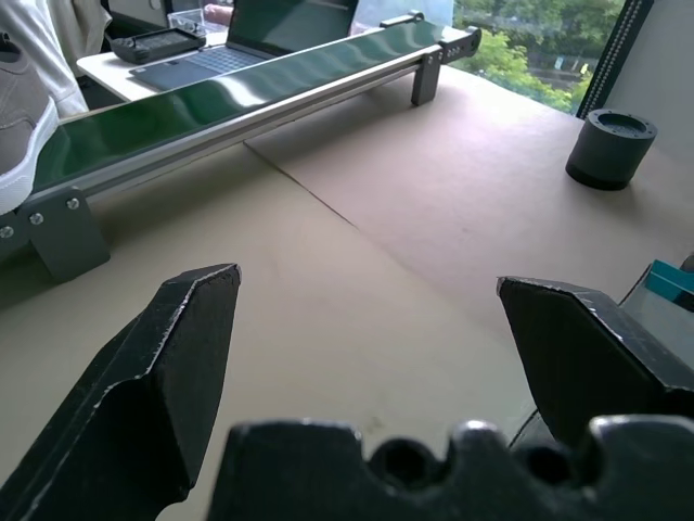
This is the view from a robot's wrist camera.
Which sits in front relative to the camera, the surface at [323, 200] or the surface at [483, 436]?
surface at [483, 436]
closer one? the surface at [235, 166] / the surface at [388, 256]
surface at [388, 256]
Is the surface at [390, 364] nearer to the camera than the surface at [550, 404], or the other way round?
surface at [550, 404]
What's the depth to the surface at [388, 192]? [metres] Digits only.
0.371
